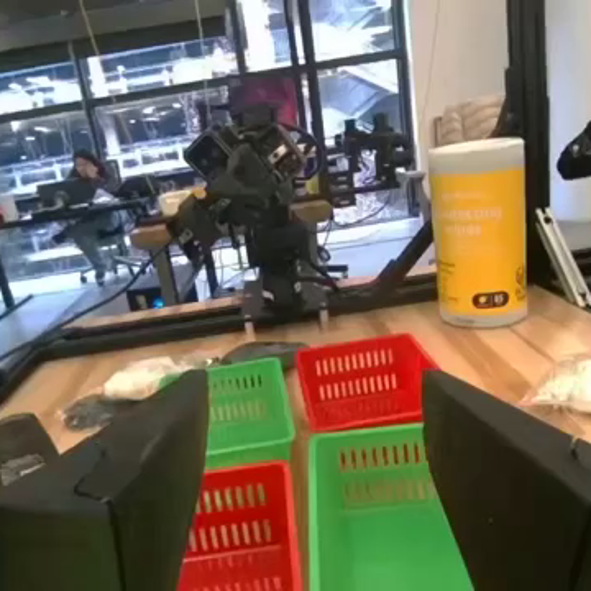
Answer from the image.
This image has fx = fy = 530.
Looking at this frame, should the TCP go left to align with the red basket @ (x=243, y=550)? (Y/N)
Y.
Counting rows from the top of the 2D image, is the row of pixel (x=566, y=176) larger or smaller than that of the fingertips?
Smaller.
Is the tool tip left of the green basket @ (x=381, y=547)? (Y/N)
Y.
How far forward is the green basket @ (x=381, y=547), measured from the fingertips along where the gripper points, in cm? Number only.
16.5
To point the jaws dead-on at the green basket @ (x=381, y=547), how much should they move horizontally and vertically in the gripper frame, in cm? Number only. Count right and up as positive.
(5.7, -20.5)
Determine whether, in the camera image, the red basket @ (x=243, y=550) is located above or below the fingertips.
Below.
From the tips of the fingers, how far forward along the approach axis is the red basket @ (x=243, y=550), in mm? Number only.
175
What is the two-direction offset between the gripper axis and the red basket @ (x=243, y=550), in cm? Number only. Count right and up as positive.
(-3.1, -21.8)
